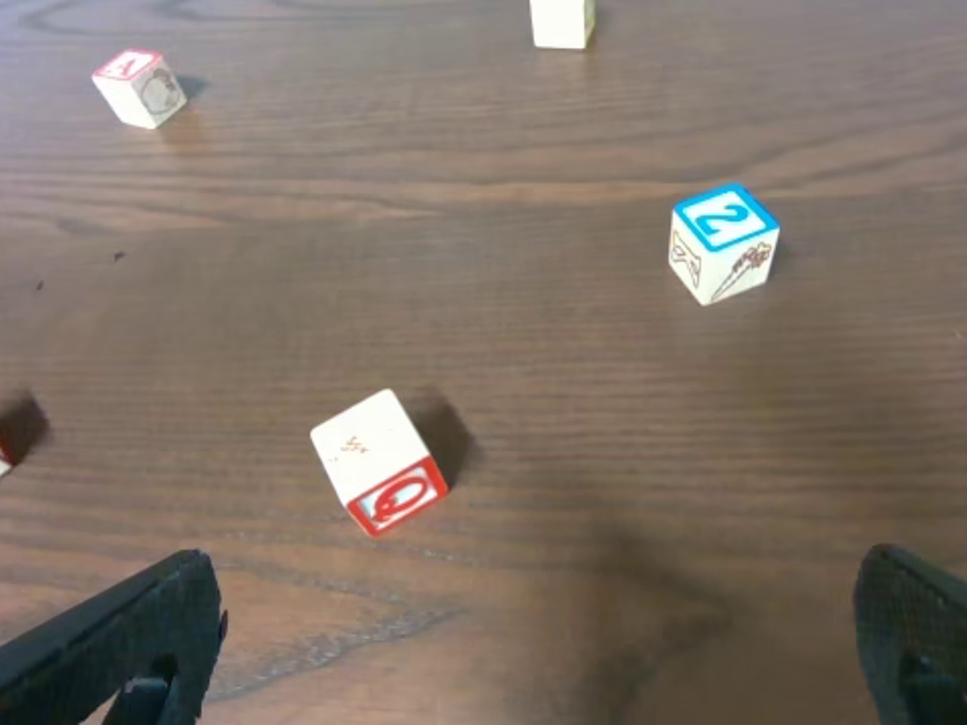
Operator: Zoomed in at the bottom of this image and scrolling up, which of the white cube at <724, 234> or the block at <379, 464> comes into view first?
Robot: the block
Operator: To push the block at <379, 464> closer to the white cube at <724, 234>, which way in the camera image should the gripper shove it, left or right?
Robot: right
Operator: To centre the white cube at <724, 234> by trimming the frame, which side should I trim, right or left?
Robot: left
